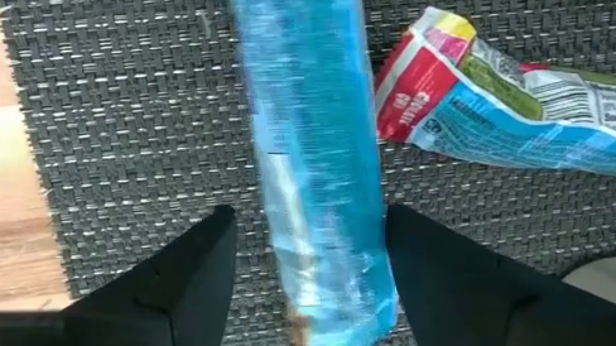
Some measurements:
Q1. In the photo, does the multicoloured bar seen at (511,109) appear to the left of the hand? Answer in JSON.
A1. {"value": false}

